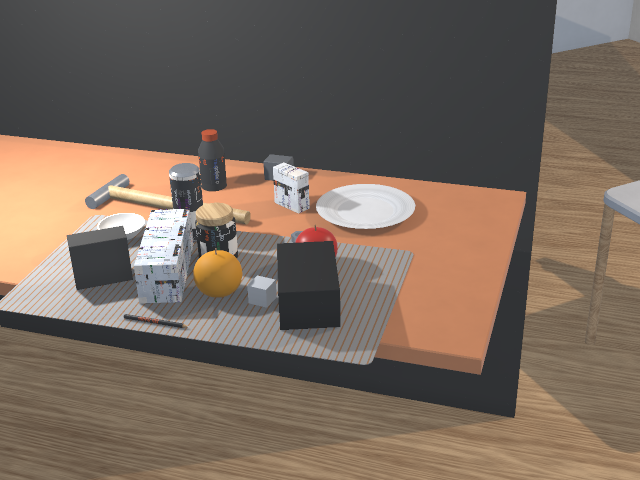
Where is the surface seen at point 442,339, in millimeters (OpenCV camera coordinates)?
(180, 146, 1324)

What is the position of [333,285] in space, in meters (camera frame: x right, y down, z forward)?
(0.020, 0.067, 1.334)

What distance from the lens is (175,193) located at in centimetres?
155.4

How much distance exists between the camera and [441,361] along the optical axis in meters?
1.302

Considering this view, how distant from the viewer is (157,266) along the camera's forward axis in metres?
1.395

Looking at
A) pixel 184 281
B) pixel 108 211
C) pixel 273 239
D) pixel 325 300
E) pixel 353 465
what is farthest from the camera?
pixel 353 465

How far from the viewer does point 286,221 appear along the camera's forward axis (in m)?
1.662

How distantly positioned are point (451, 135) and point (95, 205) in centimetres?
75.7

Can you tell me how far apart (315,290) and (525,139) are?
0.764 m

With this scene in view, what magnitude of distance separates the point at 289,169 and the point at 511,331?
29.63 inches

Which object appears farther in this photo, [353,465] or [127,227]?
[353,465]

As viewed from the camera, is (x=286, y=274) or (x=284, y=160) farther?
(x=284, y=160)

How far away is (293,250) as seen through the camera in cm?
142.9

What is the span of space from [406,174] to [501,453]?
70.1 centimetres

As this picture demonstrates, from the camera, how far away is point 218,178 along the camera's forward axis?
69.73 inches

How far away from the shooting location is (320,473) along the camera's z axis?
2.081 metres

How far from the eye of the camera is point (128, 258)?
1471 millimetres
